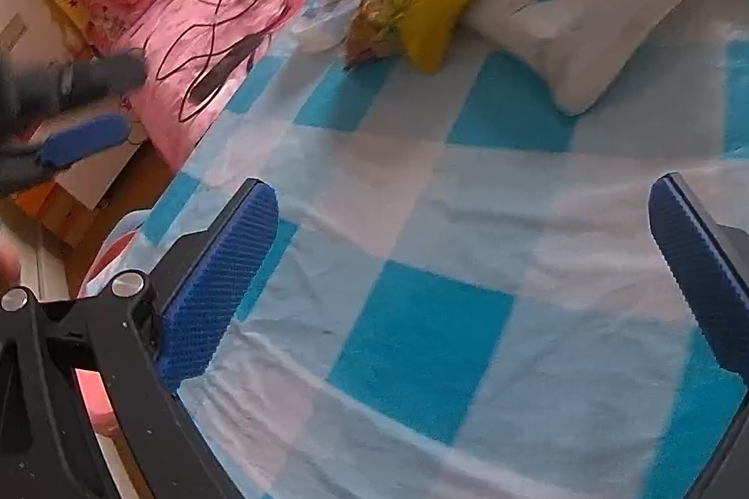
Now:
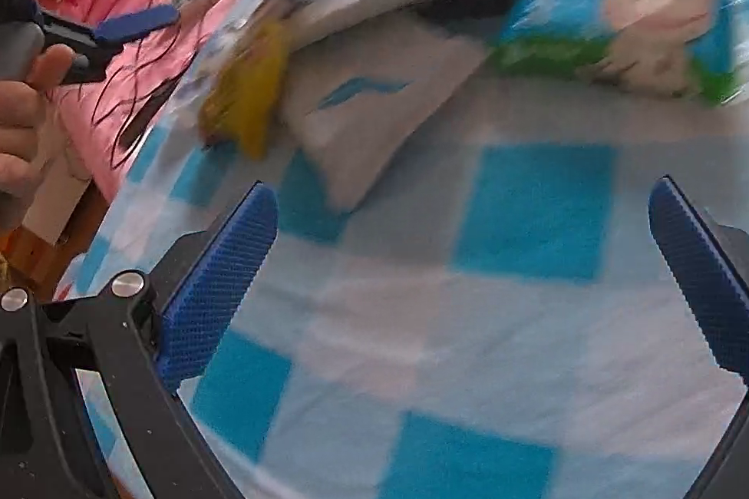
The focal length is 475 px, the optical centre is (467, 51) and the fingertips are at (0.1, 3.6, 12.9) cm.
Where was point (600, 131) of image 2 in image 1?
out of view
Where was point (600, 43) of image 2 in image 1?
out of view
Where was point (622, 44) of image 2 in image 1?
out of view
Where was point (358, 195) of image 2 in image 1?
[598, 90]
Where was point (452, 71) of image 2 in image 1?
out of view
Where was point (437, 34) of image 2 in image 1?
out of view
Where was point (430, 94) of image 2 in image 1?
out of view
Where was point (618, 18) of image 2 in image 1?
out of view
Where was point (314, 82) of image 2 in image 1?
out of view
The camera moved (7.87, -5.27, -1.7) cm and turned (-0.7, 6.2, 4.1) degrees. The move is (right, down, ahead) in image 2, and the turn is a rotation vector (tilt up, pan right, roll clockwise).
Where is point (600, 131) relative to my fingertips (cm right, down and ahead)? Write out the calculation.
Same point in image 1: out of view, so can't triangulate
Depth by eye ≈ 17.9 cm
Right of the camera ≈ 5.2 cm
Down from the camera ≈ 3.2 cm
From the fingertips = (right, down, depth) − fingertips = (5.2, 3.2, 17.9) − (0.1, 3.6, 12.9) = (5.1, -0.4, 5.0) cm
Is that point where the fingertips would close? no
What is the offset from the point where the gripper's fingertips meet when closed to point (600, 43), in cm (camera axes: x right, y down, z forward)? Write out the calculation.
Same point in image 1: out of view, so can't triangulate
Depth by eye ≈ 17.8 cm
Right of the camera = (x − centre x) × depth / focal length = (600 − 467) × 17.8 / 475 = 5.0 cm
Down from the camera = (y − centre y) × depth / focal length = (43 − 51) × 17.8 / 475 = -0.3 cm
From the fingertips = (right, down, depth) − fingertips = (5.0, -0.3, 17.8) − (0.1, 3.6, 12.9) = (4.9, -3.9, 4.9) cm
Is that point where the fingertips would close? no
